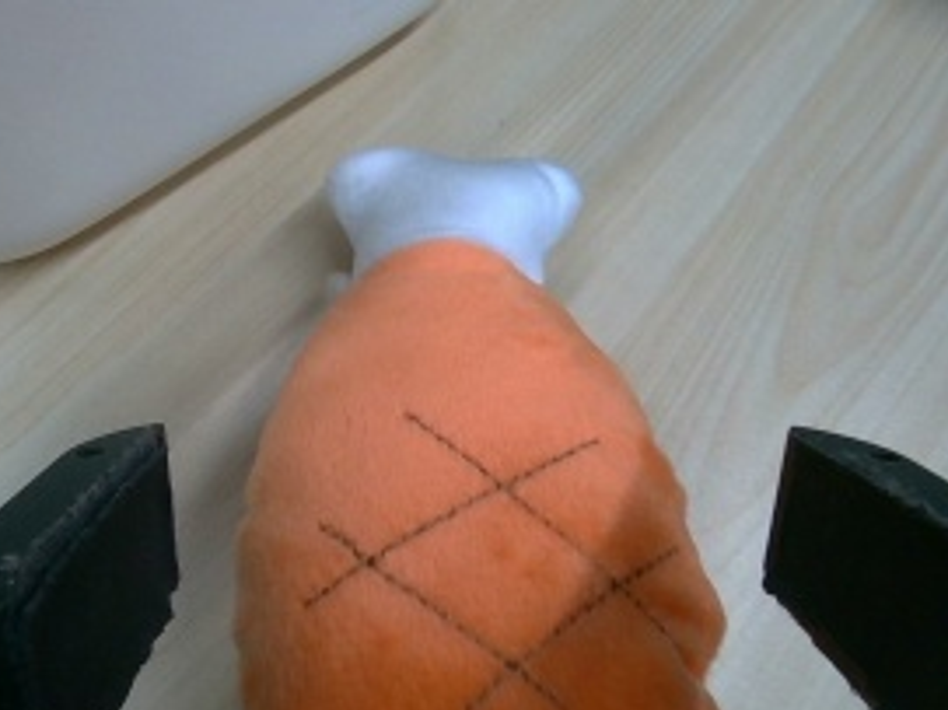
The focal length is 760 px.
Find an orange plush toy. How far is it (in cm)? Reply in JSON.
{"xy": [480, 620], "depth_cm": 9.9}
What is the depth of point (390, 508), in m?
0.107
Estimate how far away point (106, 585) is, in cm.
7.9
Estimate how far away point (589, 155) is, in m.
0.194
